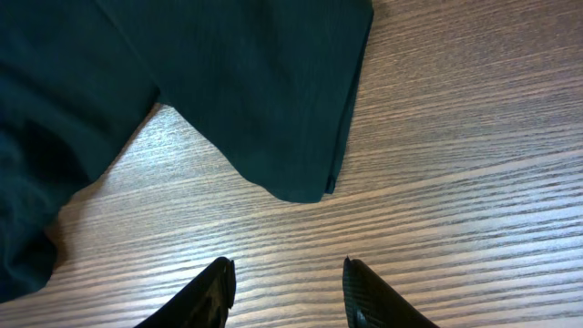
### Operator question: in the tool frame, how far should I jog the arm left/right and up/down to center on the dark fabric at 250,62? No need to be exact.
Shift 2 cm left and 5 cm up.

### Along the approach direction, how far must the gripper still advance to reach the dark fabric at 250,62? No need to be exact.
Roughly 10 cm.

